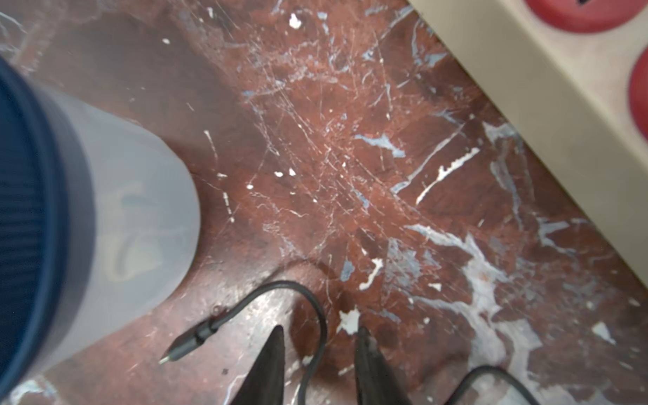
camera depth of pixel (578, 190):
9.0 centimetres
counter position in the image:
(353, 171)
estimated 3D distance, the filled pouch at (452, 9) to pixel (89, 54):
filled pouch not visible
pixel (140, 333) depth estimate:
11.3 centimetres
